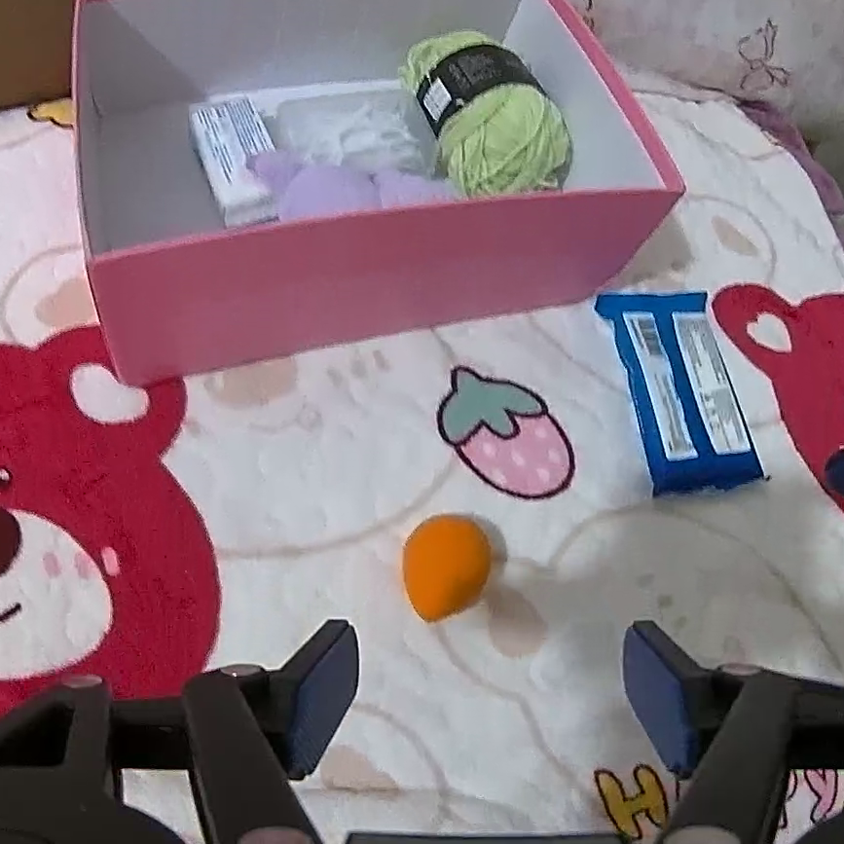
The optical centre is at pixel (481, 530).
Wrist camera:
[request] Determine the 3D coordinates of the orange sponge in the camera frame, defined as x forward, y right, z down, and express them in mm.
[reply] (319, -17, 50)
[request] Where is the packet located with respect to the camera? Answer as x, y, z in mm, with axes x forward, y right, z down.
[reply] (421, 121, -43)
